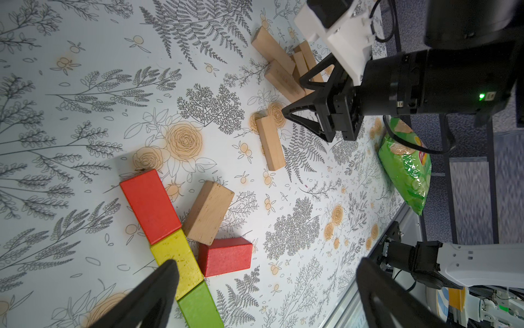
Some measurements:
### What left-right shift would put the TCP in line with the green block near column 197, row 306?
1) left by 6.9 cm
2) right by 6.9 cm
1)

### What distance along the pointing axis separates the jaws from the red block near column 144, row 192?
1) 7.3 cm
2) 3.8 cm
3) 1.0 cm
4) 1.9 cm
1)

### Determine the axial distance between the fingertips and the plain wooden block near column 210, row 207.
1) 9.5 cm
2) 16.8 cm
3) 3.0 cm
4) 5.3 cm
1)

### Would you say the yellow block near column 172, row 247 is left or right of the gripper?
1) left
2) right
1)

### Is the gripper lined up with the plain wooden block near column 210, row 207 to within 5 cm?
1) Yes
2) No
2)

